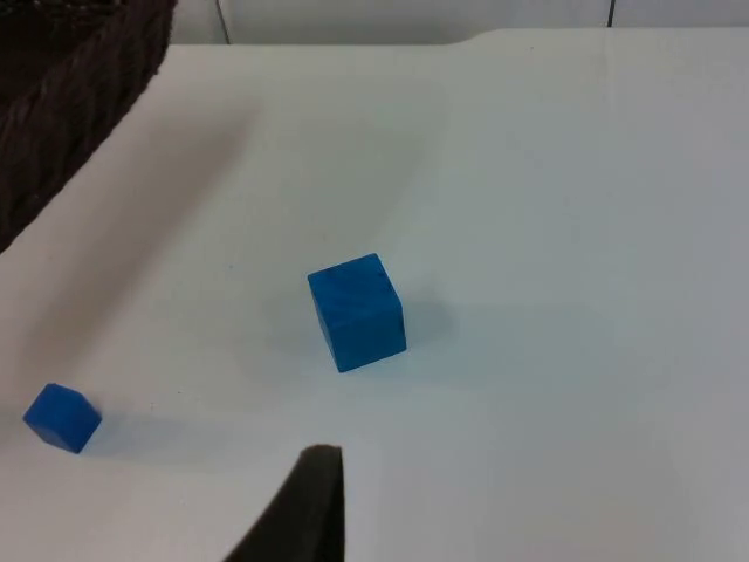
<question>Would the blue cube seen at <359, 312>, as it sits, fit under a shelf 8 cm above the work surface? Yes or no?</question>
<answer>yes</answer>
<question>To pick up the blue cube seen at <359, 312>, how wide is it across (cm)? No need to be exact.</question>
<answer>~5 cm</answer>
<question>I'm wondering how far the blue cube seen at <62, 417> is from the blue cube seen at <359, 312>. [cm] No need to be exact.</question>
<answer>~19 cm</answer>
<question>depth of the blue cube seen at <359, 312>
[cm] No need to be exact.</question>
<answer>~44 cm</answer>
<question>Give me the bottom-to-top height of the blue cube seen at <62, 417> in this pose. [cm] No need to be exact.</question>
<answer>~3 cm</answer>
